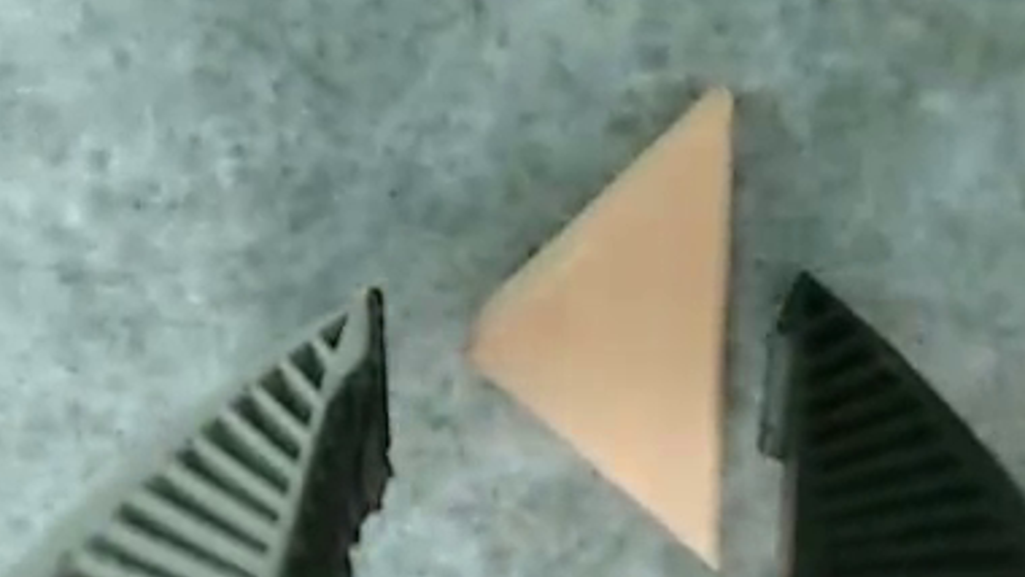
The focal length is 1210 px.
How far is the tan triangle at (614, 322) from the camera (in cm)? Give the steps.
True size ≈ 2.4 cm
Edges: (479, 318), (725, 327)
Apparent size = √((725 - 479)² + (327 - 318)²) = 246 px
Depth = focal length × true size / apparent size = 1210 × 2.4 / 246 = 11.8 cm
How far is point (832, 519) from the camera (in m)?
0.09
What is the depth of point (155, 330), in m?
0.13
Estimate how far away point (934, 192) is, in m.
0.12
